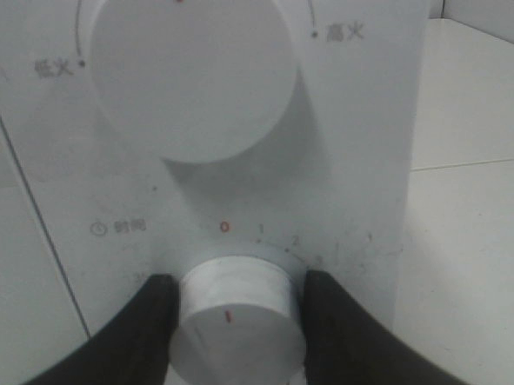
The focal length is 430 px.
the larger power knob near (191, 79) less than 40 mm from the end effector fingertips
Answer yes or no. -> no
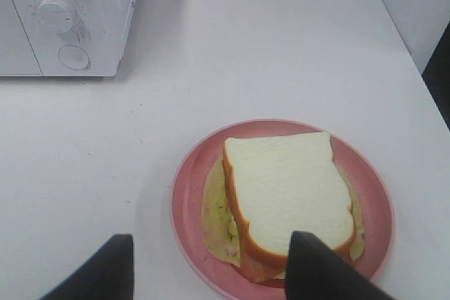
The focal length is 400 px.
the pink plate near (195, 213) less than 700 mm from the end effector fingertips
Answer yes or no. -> yes
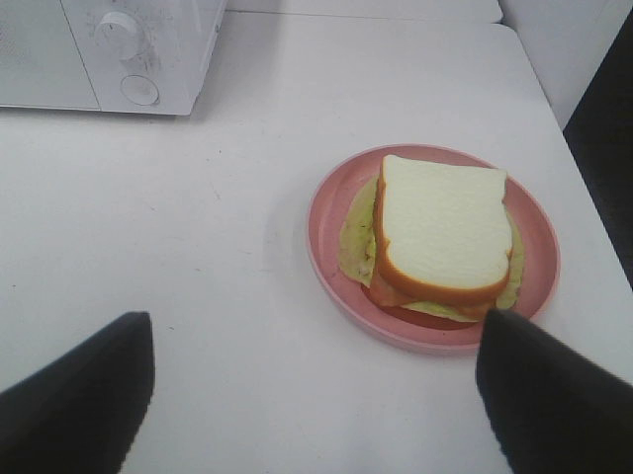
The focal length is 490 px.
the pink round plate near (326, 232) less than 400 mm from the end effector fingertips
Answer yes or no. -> yes
